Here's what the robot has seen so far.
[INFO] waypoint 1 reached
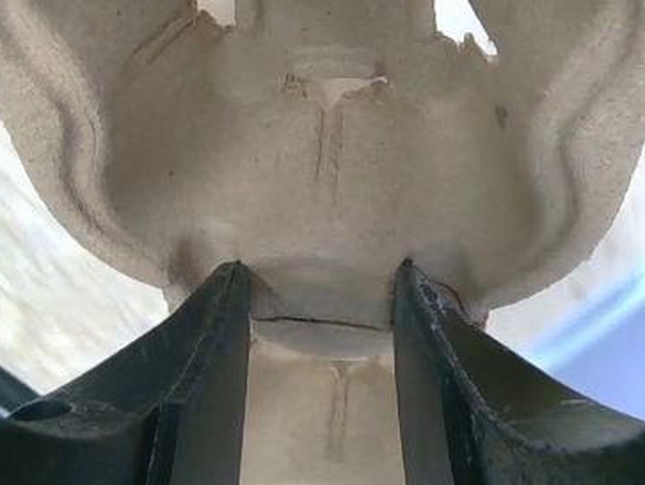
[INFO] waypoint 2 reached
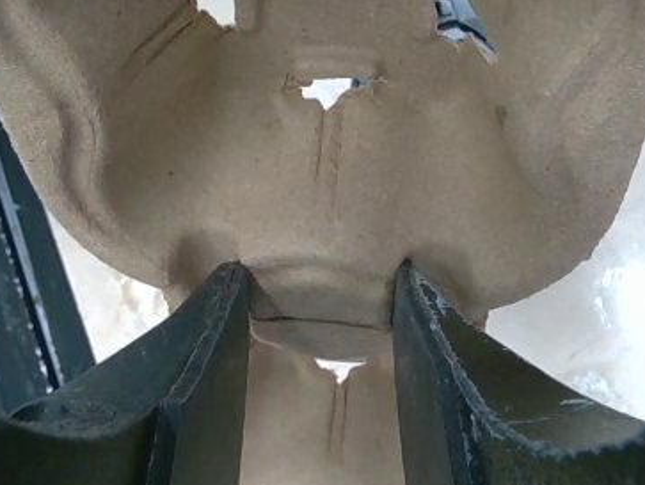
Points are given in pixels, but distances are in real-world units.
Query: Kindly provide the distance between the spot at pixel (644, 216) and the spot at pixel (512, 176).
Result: The straight-line distance between the spot at pixel (644, 216) and the spot at pixel (512, 176) is 11.2 in.
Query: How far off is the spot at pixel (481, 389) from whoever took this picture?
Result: Seen from the camera, the spot at pixel (481, 389) lies at a depth of 3.2 in.
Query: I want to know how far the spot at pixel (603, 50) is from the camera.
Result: From the lens, the spot at pixel (603, 50) is about 3.8 in away.
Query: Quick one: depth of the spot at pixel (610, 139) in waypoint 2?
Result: The estimated depth of the spot at pixel (610, 139) in waypoint 2 from the camera is 4.1 in.
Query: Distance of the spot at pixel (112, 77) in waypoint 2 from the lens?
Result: The depth of the spot at pixel (112, 77) in waypoint 2 is 4.7 in.
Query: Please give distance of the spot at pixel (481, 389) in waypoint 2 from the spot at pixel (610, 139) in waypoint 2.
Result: The real-world distance between the spot at pixel (481, 389) in waypoint 2 and the spot at pixel (610, 139) in waypoint 2 is approximately 1.9 in.
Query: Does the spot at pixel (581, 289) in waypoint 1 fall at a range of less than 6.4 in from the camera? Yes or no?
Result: No.
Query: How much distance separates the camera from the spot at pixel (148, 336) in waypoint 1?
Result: The scene depth at the spot at pixel (148, 336) in waypoint 1 is 4.0 in.
